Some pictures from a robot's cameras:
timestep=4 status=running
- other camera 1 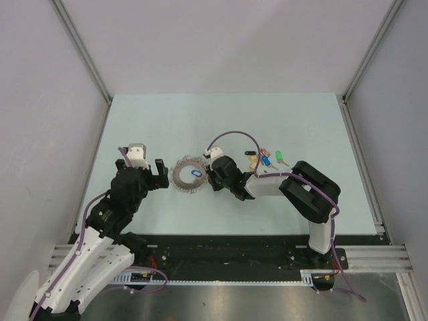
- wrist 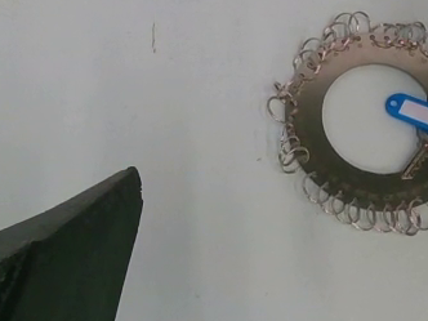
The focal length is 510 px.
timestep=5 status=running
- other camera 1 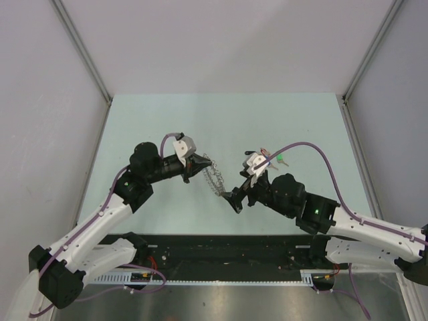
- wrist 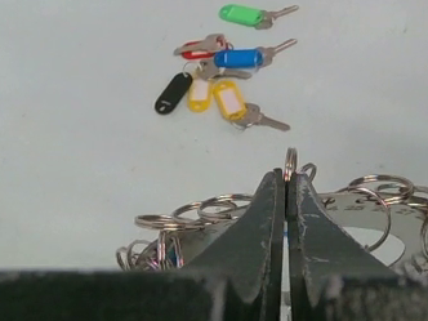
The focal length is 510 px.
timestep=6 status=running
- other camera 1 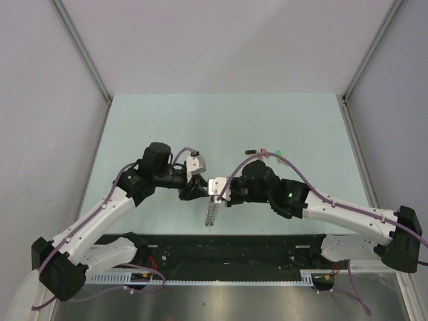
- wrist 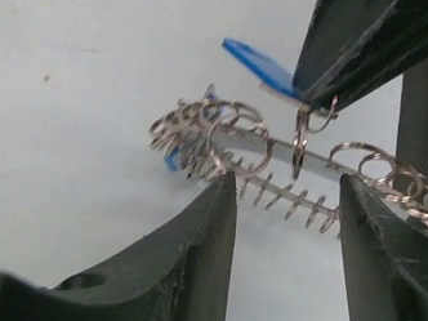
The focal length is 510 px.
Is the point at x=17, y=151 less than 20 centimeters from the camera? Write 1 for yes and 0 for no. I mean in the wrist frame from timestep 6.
0

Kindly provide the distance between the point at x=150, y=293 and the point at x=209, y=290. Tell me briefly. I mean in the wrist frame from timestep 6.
approx 3.9 centimeters

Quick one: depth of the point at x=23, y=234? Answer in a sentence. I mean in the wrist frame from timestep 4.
That's 10.5 centimeters.

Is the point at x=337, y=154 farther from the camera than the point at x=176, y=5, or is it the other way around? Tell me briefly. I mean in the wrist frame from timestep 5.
Probably the point at x=176, y=5.

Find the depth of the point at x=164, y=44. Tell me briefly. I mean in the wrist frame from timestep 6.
36.4 centimeters or so.

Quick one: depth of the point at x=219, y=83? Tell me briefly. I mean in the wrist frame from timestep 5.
About 48.8 centimeters.

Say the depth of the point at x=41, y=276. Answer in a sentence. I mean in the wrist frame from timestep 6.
The point at x=41, y=276 sits about 33.7 centimeters away.

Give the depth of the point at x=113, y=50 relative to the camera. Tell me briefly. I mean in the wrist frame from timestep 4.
Somewhere near 38.0 centimeters.

